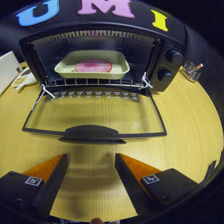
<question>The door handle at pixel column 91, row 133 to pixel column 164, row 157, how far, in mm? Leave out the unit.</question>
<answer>160</answer>
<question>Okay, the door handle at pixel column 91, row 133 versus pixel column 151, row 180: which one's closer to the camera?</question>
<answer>pixel column 151, row 180</answer>
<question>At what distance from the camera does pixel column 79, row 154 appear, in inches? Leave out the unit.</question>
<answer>6.2</answer>
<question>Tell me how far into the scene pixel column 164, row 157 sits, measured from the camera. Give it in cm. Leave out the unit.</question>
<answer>17.0</answer>
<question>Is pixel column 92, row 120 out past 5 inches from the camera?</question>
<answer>Yes</answer>
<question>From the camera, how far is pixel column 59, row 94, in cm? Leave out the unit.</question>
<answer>22.8</answer>
